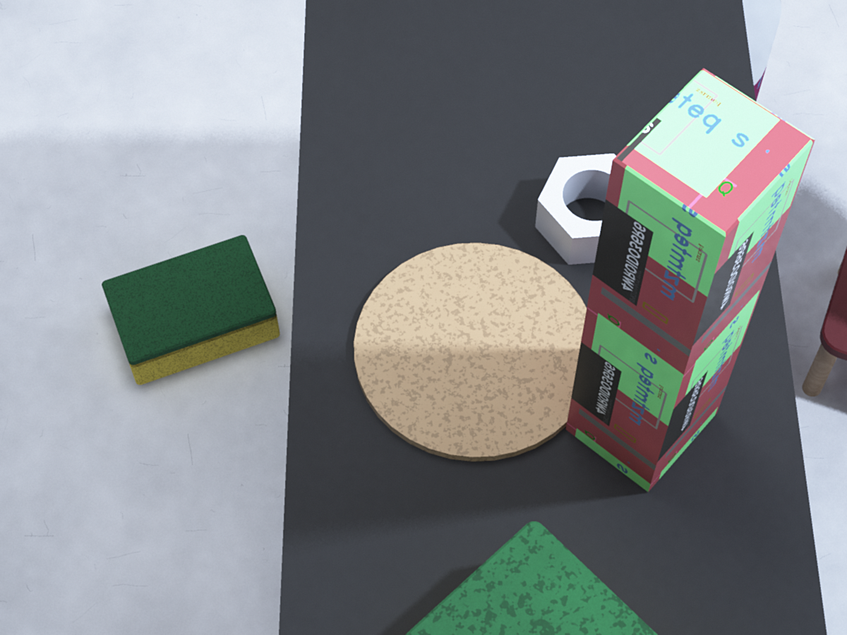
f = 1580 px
- Tell me how far into the scene the coaster at [471, 351] sits, measured from the camera.
[a] 124 centimeters
[b] 61 centimeters
[c] 30 centimeters
- [b]
- How far off is the sponge at [191, 309] from point [578, 309]?
[a] 34 centimeters
[b] 21 centimeters
[c] 56 centimeters
[d] 90 centimeters
- [a]
- Measured from the camera, is the box at [680, 271] farther than the sponge at [191, 309]?
[a] Yes
[b] No
- [b]
